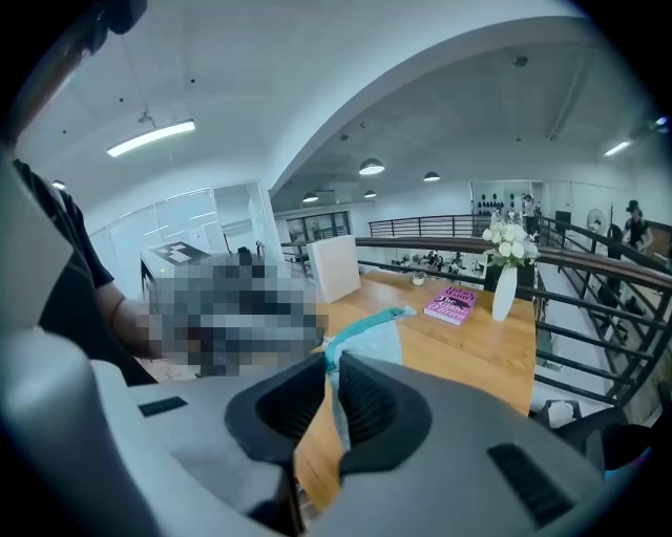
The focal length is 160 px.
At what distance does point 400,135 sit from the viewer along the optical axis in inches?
119.47

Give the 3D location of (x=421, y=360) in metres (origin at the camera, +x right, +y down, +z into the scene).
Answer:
(0.254, 0.252, 0.406)

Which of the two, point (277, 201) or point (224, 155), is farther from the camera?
point (277, 201)

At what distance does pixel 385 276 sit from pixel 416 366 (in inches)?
28.06

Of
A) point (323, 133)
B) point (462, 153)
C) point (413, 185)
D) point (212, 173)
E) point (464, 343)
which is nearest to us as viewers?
point (464, 343)

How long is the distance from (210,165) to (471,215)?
274.77 inches

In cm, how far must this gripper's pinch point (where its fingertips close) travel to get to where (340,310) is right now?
66.1

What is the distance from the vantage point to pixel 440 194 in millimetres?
4576

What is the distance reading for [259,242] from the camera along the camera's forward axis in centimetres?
421.5

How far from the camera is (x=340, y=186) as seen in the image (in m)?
5.299

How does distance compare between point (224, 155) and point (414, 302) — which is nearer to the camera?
point (414, 302)

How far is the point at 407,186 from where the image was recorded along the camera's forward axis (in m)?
4.942

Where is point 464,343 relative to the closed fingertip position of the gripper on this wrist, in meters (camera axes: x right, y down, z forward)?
(0.423, 0.168, 0.302)

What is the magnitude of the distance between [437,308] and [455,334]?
130mm

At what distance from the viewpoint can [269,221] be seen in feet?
9.586

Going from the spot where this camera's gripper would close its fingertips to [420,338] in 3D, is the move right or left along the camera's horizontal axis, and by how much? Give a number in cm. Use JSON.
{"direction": "right", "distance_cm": 29.7}

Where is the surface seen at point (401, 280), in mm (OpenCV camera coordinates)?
(403, 33, 937)

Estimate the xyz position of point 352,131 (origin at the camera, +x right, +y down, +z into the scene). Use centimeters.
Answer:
(35.8, -317.7, 279.4)

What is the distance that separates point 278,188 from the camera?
2821mm

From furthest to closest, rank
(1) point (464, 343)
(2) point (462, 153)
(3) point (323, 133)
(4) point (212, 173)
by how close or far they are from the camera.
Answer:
(2) point (462, 153) > (4) point (212, 173) > (3) point (323, 133) > (1) point (464, 343)

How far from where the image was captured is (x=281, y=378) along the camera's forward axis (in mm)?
69

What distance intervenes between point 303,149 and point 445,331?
7.072 ft

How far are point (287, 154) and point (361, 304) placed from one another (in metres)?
2.305

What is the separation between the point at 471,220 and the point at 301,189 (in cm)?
586.1

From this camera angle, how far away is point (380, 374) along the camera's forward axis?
0.072 m

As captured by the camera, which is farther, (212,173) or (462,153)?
(462,153)

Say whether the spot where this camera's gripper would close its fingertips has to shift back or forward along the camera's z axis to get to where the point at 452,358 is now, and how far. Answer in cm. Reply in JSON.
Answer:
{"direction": "forward", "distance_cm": 27.3}
